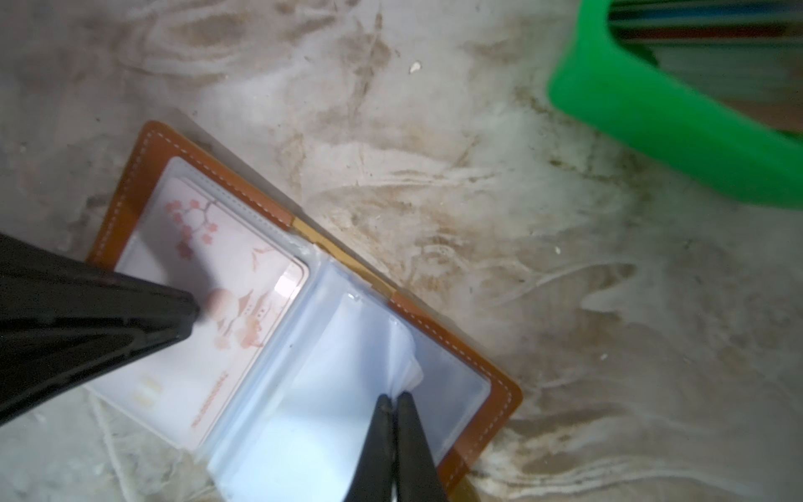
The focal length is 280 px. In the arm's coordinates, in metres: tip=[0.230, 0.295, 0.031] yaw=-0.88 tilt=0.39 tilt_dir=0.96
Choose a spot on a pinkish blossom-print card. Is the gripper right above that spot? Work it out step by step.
Pinkish blossom-print card: at (193, 248)
Spot straight below the gripper: (395, 391)
Gap right in the picture ≈ -0.073 m
Gap up in the picture ≈ 0.050 m
Picture right, in the arm's axes = (cos(yaw), sin(yaw)) = (cos(-0.88), sin(-0.88)) = (0.637, -0.771)
Picture up, in the arm's axes = (-sin(yaw), cos(yaw)) = (0.771, 0.637)
Move = gap right × picture right + gap up × picture up = -0.073 × (0.637, -0.771) + 0.050 × (0.771, 0.637) = (-0.008, 0.088) m
Goal = tip + move = (0.230, 0.295) + (-0.008, 0.088) = (0.222, 0.383) m
Distance to move = √((-0.008)² + 0.088²) = 0.088 m
Lined up (within 0.02 m)? 0.088 ≥ 0.02, so no
